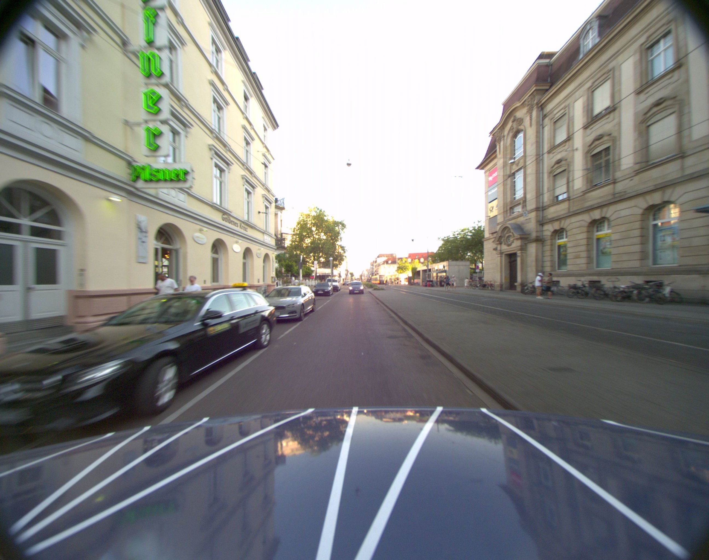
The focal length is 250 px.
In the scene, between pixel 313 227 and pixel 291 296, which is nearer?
pixel 291 296

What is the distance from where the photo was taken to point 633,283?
1484 centimetres

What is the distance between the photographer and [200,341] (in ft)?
12.5

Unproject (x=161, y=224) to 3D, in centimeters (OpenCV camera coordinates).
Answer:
(-735, -220, 940)

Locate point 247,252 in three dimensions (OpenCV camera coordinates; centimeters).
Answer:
(-758, -214, 1746)

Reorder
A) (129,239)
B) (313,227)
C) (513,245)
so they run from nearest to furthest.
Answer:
(129,239) → (513,245) → (313,227)

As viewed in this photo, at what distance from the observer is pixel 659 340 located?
6230 millimetres

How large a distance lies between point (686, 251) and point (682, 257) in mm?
292

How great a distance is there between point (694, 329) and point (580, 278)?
1290 cm

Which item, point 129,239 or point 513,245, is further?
point 513,245

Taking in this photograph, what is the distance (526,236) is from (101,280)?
2853cm

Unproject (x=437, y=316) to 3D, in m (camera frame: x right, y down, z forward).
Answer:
(3.28, 1.35, 10.04)

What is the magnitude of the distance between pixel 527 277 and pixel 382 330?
70.8ft

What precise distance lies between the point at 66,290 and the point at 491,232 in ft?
119

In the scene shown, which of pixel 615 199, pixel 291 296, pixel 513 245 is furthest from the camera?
pixel 513 245

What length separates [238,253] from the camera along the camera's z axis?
50.4 feet

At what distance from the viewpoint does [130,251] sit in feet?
26.5

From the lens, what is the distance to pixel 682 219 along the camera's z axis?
42.0 feet

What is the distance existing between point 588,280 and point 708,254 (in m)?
5.96

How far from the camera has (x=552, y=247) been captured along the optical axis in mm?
21418

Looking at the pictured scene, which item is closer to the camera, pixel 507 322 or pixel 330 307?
pixel 507 322

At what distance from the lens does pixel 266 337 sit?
614 centimetres

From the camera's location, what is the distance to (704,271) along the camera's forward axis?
11911 mm
